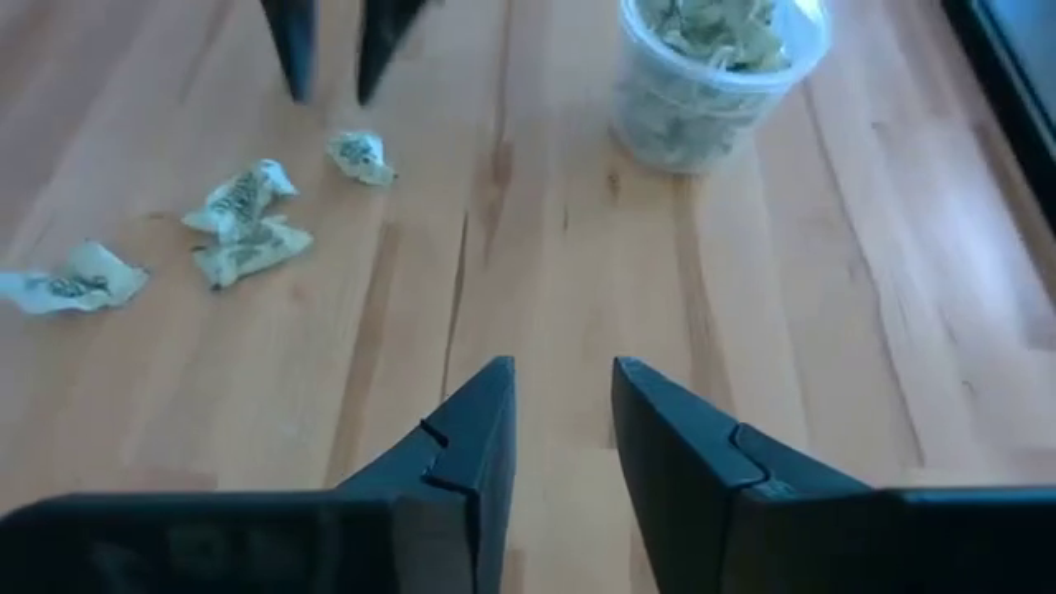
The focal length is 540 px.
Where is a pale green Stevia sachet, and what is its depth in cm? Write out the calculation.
Position in the image: (273, 241)
Edge pixels: (202, 271), (299, 229)
Size in the image = √((299 − 202)² + (271 − 229)²) = 106 px
True size ≈ 4.9 cm
Distance = focal length × true size / size in the image = 540 × 4.9 / 106 = 25.0 cm
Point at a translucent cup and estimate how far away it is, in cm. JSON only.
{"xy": [695, 106], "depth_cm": 26.5}
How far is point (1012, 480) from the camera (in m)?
0.252
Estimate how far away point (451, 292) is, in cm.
27.1
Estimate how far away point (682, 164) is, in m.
0.313
